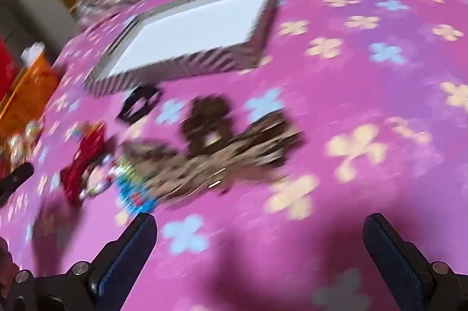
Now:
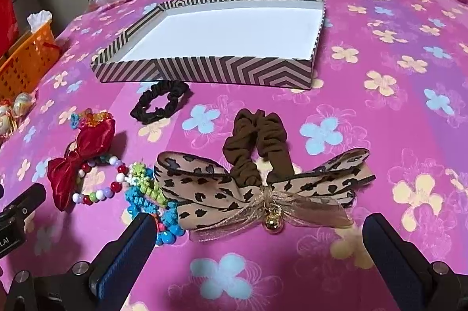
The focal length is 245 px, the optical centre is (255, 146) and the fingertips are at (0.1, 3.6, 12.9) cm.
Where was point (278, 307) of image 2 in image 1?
[229, 256]
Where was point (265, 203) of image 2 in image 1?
[210, 169]
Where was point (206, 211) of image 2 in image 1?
[165, 181]
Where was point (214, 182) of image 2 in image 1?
[167, 157]
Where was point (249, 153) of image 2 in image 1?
[198, 132]
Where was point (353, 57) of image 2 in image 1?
[301, 28]
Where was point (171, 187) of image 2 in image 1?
[139, 167]
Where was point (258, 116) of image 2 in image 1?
[208, 100]
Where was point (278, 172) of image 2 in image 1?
[221, 143]
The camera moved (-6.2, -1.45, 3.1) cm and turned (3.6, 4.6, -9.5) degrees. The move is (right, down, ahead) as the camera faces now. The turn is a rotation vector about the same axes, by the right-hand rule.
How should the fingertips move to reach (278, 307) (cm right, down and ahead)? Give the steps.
Same point in image 1: (229, 256)
Lens distortion: too large to triangulate
Depth ~ 12.7 cm
Right of the camera ~ 1.4 cm
Down from the camera ~ 10.0 cm
From the fingertips = (right, down, depth) - fingertips = (1.4, 10.0, 12.7) - (0.1, 3.6, 12.9) = (1.3, 6.4, -0.2) cm
Between the fingers? no
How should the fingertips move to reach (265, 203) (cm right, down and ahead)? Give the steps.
Same point in image 1: (210, 169)
Lens distortion: small
Corrected for the turn = (210, 169) rotated by (-3.6, -4.6, 9.5) degrees = (184, 176)
Parallax in x = 184 - 265 = -81 px
Pixels from centre = 184 - 255 = -71 px
Depth = (focal length * move right - pixels from centre * move ahead) / parallax = (245 * (-6.2) - (-71) * 3.1) / (-81) = (-1519 - (-220.1)) / (-81) = -1298.9 / (-81) = 16.0 cm
Right of the camera = (x - centre x) * depth / focal length = (265 - 255) * 16.0 / 245 = 0.7 cm
Down from the camera = (y - centre y) * depth / focal length = (203 - 146) * 16.0 / 245 = 3.7 cm
From the fingertips = (right, down, depth) - fingertips = (0.7, 3.7, 16.0) - (0.1, 3.6, 12.9) = (0.6, 0.1, 3.1) cm
Between the fingers? no
